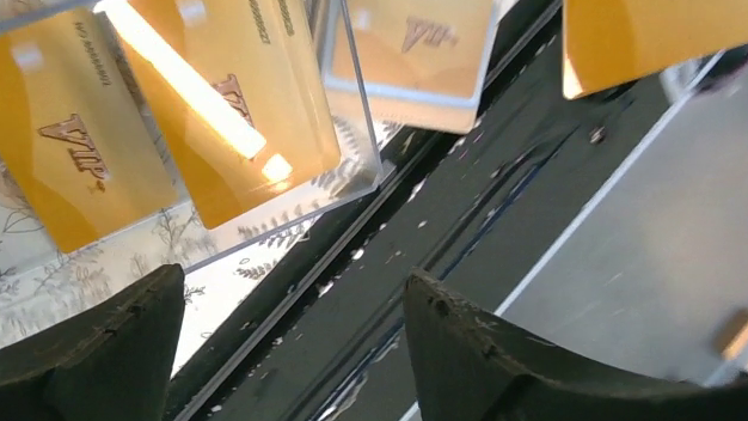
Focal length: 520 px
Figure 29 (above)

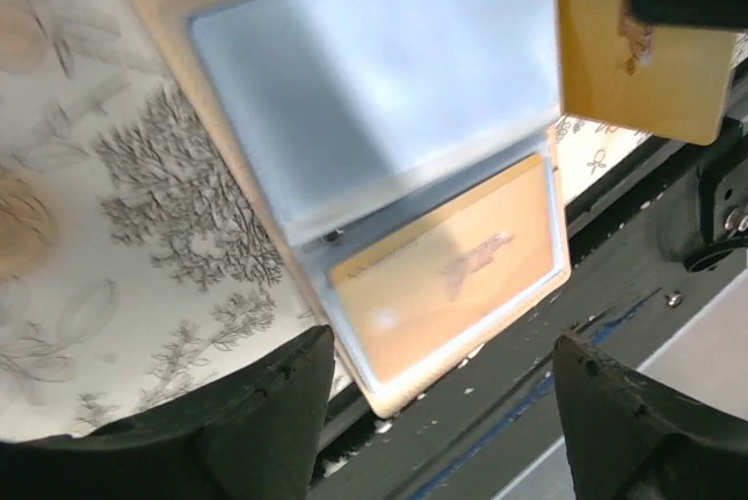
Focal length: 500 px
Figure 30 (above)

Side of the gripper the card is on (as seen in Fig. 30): right
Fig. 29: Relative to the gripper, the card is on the left.
